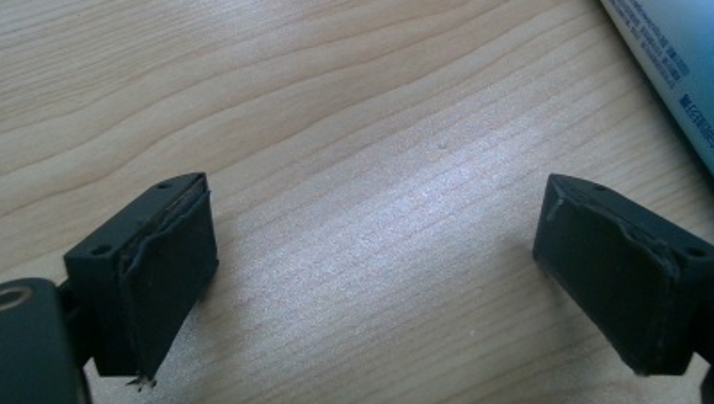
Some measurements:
<question>What depth does the camera see the point at (515,283) at, in centimetres?</question>
<answer>10</answer>
<question>What distance is there between the point at (143,20) and the point at (335,283), in centimetres?</question>
<answer>12</answer>
<question>As seen in the photo, which lies farther from the camera: the point at (419,177) or the point at (120,255)?</question>
<answer>point at (419,177)</answer>
<question>Work out how far the point at (497,104) is from the camera's viewpoint. In centimetres, please.</question>
<answer>12</answer>
